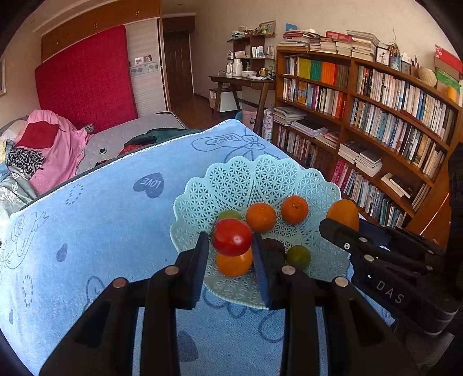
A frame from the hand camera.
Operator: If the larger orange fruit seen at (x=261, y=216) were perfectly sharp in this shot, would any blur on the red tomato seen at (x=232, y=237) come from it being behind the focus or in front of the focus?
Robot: In front of the focus
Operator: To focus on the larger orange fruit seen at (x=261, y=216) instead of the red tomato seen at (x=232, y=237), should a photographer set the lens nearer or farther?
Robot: Farther
